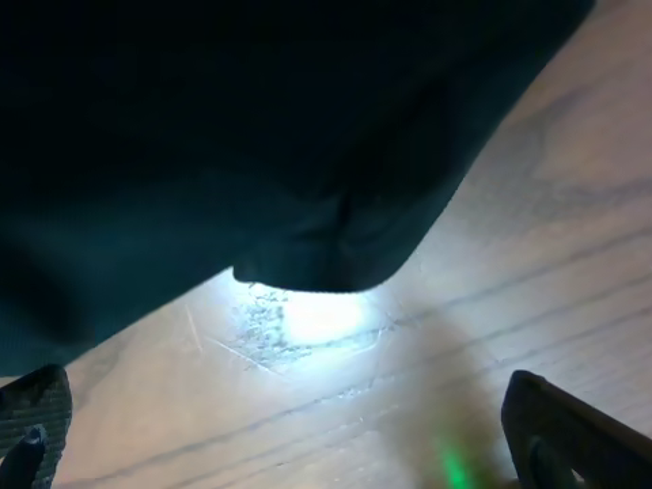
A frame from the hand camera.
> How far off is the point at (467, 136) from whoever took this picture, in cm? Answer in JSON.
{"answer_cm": 12.7}
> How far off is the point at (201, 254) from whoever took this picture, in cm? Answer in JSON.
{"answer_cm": 13.6}
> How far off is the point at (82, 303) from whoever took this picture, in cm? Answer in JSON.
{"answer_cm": 13.6}
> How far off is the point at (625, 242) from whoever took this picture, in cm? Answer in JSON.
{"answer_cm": 15.4}
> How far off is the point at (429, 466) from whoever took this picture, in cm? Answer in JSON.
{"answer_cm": 20.5}
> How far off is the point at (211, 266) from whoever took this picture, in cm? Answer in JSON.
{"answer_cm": 14.0}
